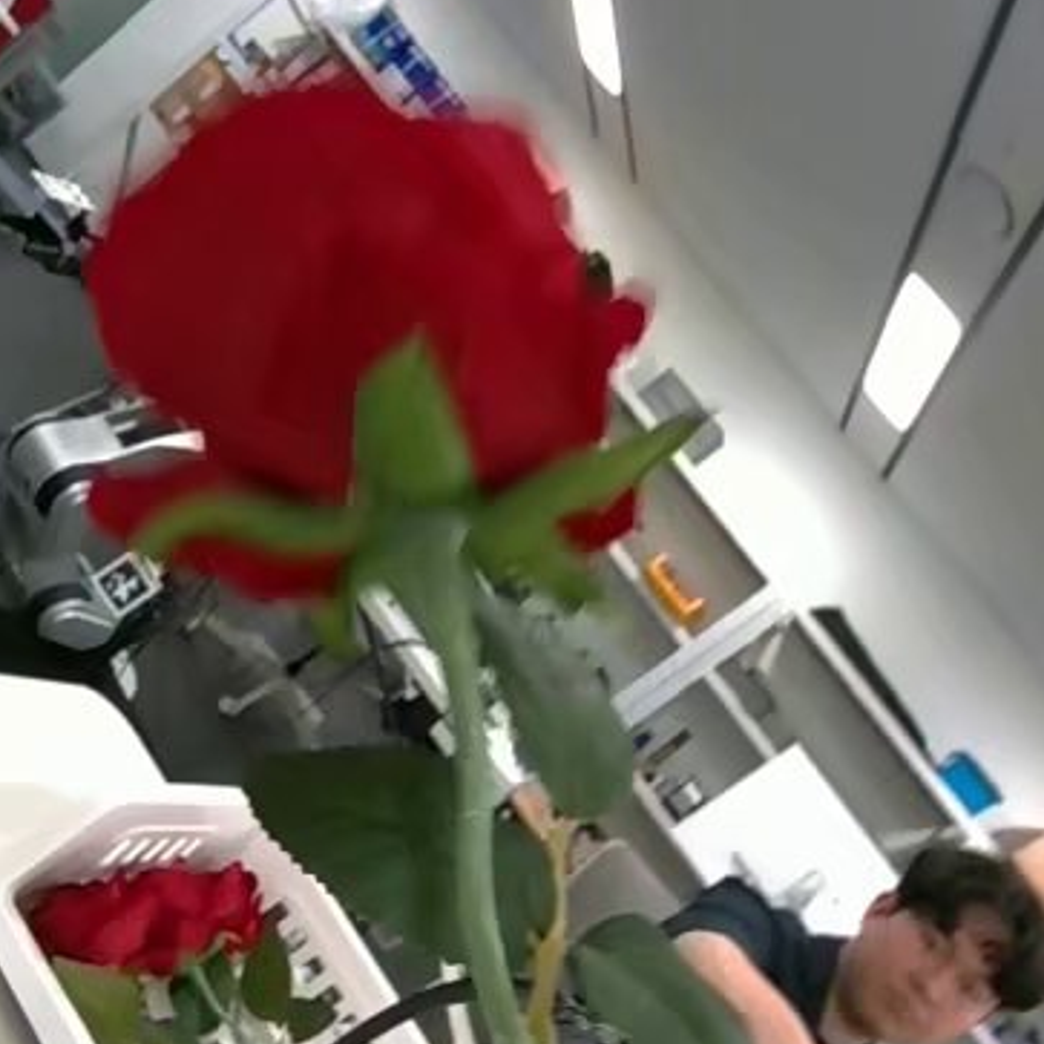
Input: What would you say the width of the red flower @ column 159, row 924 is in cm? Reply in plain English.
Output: 6.1 cm, roughly.
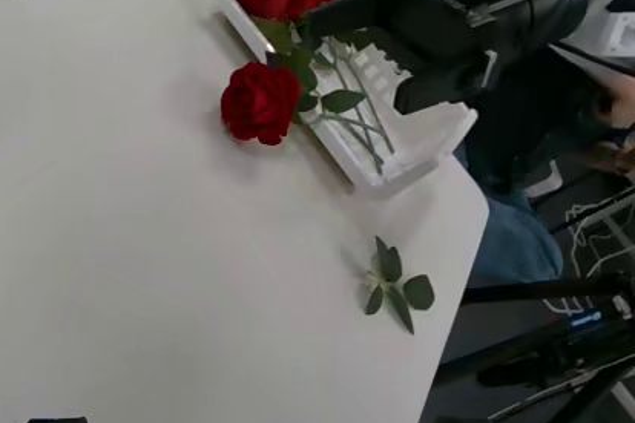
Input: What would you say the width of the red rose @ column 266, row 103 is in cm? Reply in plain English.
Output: 8.3 cm, roughly.
